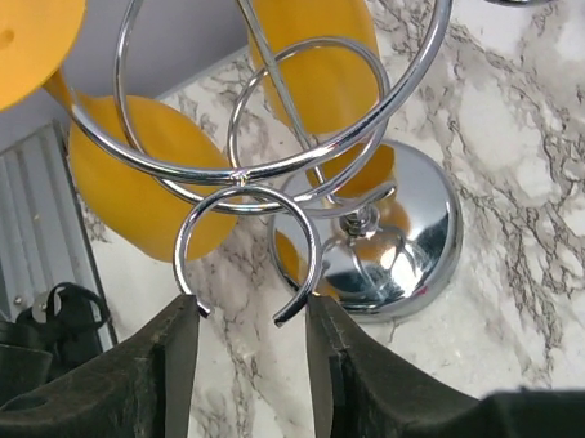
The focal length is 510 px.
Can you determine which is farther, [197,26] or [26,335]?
[197,26]

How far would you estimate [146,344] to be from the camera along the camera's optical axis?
0.101 metres

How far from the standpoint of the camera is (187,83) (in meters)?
0.514

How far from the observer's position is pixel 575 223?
360mm

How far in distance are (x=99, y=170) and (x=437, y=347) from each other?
248 mm

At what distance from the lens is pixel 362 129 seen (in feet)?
0.537

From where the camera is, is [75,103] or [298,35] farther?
[298,35]

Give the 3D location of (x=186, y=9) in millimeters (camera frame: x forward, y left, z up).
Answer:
(486, 101, 199)

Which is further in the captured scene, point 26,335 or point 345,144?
point 26,335

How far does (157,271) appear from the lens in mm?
432

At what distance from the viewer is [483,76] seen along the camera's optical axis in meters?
0.423

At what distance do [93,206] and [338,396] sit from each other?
0.700 ft

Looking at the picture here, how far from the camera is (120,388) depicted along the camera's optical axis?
3.11 inches

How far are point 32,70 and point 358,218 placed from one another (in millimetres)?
239

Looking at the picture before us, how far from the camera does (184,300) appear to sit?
0.444ft

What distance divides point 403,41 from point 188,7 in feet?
0.667

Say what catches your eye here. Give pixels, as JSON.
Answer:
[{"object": "chrome wine glass rack", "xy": [396, 233]}]

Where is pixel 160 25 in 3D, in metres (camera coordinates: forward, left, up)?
(0.487, 0.126, 0.185)
